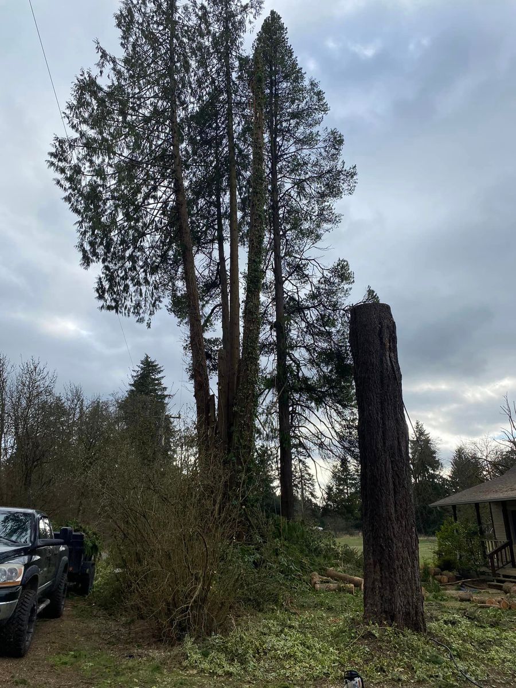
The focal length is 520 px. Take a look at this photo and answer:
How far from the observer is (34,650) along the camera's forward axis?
640cm

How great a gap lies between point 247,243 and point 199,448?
31.7ft

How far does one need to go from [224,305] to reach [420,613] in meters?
10.7

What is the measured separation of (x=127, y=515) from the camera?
8281mm

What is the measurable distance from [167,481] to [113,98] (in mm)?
11242

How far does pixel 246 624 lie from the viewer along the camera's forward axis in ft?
23.6

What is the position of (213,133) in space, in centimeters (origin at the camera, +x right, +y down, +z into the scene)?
(-138, -655, 1616)

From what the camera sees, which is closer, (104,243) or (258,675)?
(258,675)

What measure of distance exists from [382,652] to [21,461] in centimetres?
1462

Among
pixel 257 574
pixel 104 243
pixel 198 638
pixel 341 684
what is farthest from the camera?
pixel 104 243

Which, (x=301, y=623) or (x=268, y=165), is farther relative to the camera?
(x=268, y=165)

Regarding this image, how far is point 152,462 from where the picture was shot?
9.48m

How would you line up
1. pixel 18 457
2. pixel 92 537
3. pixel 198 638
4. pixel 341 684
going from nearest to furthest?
pixel 341 684 < pixel 198 638 < pixel 92 537 < pixel 18 457

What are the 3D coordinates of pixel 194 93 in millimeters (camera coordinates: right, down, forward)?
(-1961, -7693, 15898)

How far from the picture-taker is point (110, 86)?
14.5m

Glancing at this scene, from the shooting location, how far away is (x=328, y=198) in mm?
18484

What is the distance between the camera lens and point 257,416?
42.5ft

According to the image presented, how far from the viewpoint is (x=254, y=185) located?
14.6 metres

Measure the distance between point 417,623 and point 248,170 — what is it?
44.3 feet

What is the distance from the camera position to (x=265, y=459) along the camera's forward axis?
12664mm

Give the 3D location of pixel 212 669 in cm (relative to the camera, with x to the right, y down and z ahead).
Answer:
(-49, 351, 559)

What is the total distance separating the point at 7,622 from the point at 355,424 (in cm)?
1217

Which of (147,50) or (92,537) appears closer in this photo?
(92,537)
